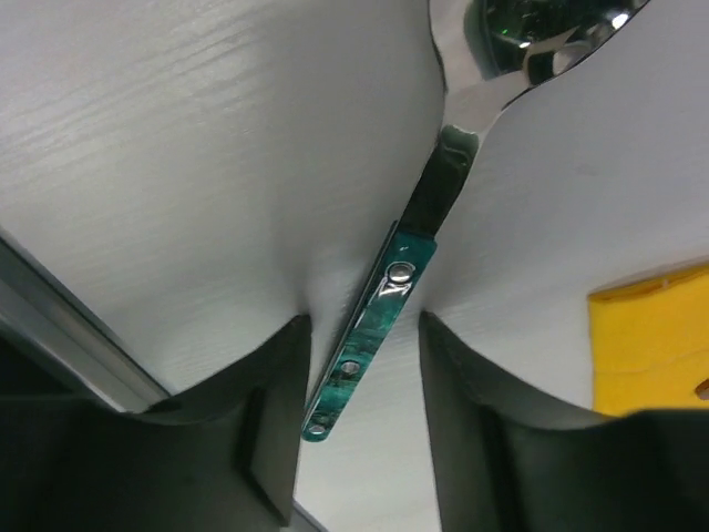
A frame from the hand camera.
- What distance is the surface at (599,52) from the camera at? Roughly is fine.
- The camera sees the surface at (599,52) at a depth of 4 inches.
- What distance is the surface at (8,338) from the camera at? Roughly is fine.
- The camera sees the surface at (8,338) at a depth of 6 inches.
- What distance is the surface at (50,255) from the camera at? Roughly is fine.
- The camera sees the surface at (50,255) at a depth of 5 inches.
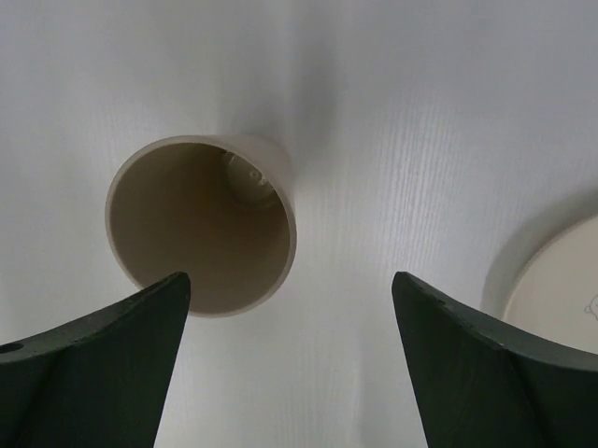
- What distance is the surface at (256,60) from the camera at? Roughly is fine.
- The camera sees the surface at (256,60) at a depth of 10 inches.
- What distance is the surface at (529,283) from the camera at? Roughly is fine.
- The camera sees the surface at (529,283) at a depth of 11 inches.
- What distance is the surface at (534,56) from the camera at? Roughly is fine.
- The camera sees the surface at (534,56) at a depth of 9 inches.
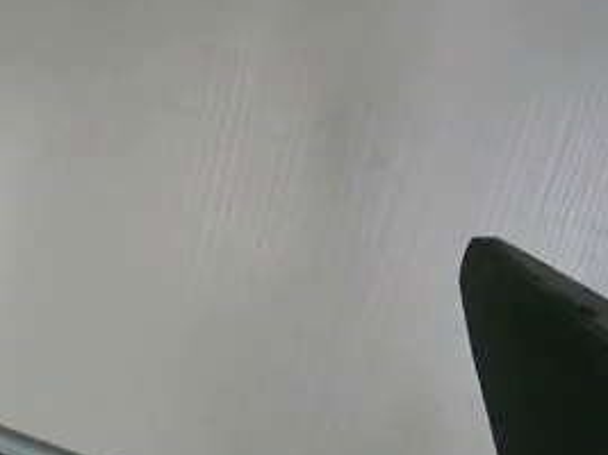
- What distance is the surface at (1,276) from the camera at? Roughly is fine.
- The camera sees the surface at (1,276) at a depth of 16 inches.
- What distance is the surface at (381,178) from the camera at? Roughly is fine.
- The camera sees the surface at (381,178) at a depth of 15 inches.
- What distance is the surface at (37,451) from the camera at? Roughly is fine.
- The camera sees the surface at (37,451) at a depth of 17 inches.
